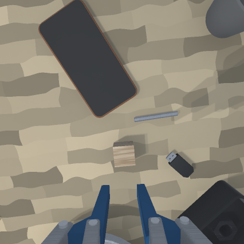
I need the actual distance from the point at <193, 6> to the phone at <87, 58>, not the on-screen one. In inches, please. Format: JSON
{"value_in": 6.3}
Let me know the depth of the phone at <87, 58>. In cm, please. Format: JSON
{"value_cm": 25.2}
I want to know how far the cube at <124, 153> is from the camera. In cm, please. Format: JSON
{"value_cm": 24.5}
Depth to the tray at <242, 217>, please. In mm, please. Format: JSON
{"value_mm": 280}
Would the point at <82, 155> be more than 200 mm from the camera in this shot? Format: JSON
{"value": true}
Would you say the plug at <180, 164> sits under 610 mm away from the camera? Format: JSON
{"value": true}
